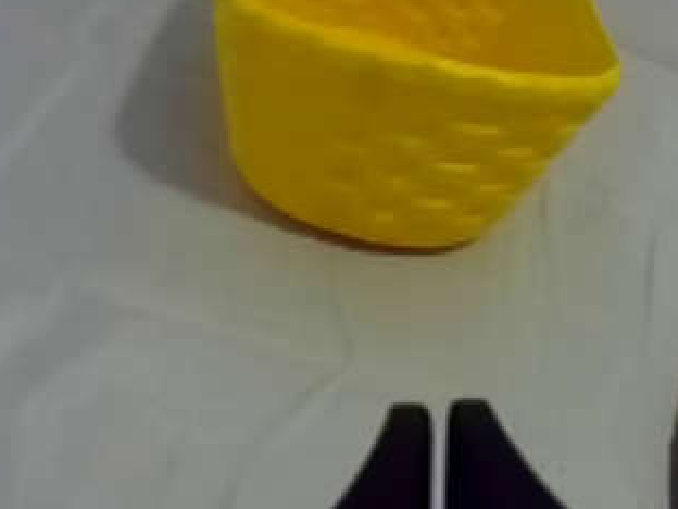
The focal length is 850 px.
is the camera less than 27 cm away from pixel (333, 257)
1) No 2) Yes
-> 1) No
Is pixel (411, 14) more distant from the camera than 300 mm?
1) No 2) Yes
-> 2) Yes
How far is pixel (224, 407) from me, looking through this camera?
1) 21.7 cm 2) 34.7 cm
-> 2) 34.7 cm
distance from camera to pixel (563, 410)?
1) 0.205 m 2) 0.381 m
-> 2) 0.381 m
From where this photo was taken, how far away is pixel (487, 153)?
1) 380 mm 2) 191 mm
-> 1) 380 mm
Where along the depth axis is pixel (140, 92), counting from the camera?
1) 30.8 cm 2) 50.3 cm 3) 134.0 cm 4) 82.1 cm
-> 2) 50.3 cm
